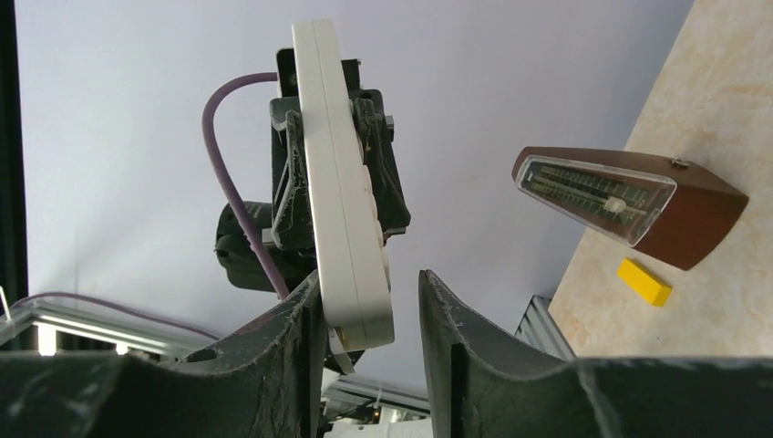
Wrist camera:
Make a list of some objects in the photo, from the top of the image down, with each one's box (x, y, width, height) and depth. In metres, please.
1. brown metronome: [512, 147, 236, 123]; 0.377 m
2. yellow block: [617, 258, 55, 49]; 0.436 m

